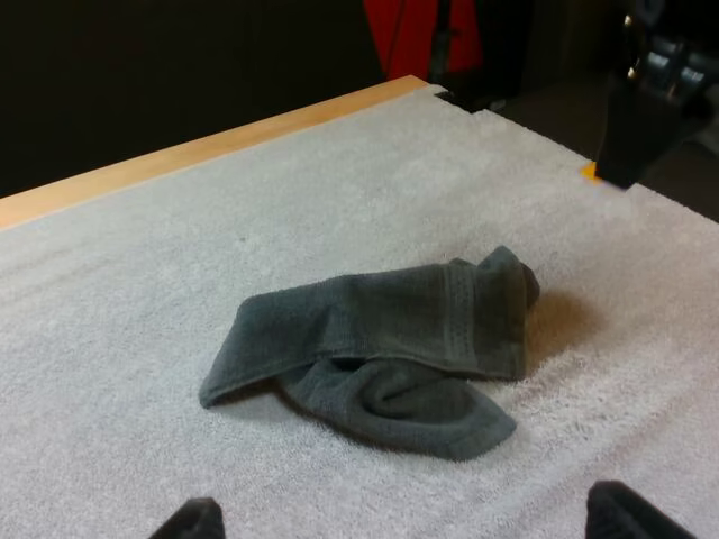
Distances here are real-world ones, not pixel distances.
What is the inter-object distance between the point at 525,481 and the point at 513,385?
0.247ft

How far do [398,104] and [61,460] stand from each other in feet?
1.77

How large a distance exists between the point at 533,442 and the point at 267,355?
0.18 metres

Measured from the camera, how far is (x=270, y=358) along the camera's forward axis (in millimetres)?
450

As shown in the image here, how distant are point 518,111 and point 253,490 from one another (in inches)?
23.54

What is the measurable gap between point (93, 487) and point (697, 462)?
0.36m

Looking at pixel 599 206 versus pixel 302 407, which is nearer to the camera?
pixel 302 407

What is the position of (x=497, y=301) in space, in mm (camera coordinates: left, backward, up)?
(-89, -497, -14)

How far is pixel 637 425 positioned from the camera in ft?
1.47

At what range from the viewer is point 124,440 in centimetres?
42.4

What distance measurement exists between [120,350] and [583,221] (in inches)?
15.98

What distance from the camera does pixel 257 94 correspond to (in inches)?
39.59

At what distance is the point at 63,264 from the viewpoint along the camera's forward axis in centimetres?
55.2

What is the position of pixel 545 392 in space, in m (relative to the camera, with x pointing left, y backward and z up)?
(-0.116, -0.466, -0.075)

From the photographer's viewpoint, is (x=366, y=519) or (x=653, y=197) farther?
(x=653, y=197)

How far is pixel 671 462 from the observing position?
0.43 meters

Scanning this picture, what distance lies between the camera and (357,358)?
0.46 metres

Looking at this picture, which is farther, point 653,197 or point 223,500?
point 653,197

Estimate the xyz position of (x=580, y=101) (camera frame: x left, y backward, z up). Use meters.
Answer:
(-0.259, -0.863, 0.226)

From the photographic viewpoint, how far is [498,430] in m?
0.44

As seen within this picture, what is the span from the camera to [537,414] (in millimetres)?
451
